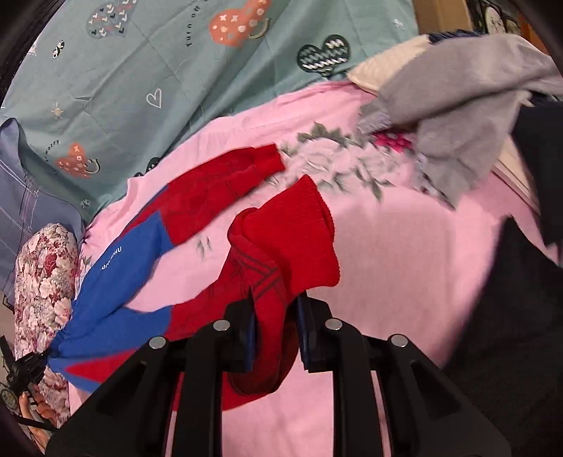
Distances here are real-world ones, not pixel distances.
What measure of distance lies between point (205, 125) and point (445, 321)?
55.7 cm

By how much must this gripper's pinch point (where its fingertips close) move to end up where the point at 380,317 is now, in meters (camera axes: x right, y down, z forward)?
(0.095, 0.047, 0.046)

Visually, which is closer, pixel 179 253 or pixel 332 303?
pixel 332 303

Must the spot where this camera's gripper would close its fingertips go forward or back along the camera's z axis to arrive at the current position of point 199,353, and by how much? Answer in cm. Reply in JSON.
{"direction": "back", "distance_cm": 6.9}

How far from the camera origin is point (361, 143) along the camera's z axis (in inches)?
11.93

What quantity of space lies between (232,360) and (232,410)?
0.180 m

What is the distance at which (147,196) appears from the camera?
17.25 inches

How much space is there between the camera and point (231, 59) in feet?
1.161

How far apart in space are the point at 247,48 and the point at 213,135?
0.712 ft

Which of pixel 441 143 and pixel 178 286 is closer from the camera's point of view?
pixel 441 143

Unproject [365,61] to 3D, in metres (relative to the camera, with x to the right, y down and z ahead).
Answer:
(0.177, -0.343, 0.317)

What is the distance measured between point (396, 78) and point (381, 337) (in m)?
0.353

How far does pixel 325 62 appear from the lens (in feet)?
1.335

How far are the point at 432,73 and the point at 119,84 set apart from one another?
2.015 ft

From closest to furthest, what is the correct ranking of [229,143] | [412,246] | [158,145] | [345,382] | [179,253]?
[345,382] < [412,246] < [179,253] < [229,143] < [158,145]

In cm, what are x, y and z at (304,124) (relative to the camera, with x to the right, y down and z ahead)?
(4.7, -18.9, 36.1)

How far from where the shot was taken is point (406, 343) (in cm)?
6.1

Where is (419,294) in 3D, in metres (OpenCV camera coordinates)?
(0.137, 0.064, 0.171)

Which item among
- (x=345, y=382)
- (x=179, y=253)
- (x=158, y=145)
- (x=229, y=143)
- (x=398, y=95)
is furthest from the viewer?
(x=158, y=145)

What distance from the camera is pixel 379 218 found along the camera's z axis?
0.760 ft

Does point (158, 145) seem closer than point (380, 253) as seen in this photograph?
No

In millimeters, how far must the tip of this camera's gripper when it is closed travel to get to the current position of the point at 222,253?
177

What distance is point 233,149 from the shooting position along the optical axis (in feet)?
1.133

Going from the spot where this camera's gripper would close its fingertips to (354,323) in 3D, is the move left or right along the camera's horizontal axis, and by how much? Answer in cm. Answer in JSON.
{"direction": "right", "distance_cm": 7.0}

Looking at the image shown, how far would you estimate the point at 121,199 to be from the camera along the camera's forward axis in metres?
0.466

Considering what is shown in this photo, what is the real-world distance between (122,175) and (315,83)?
22.80 inches

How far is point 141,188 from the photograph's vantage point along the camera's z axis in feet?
1.537
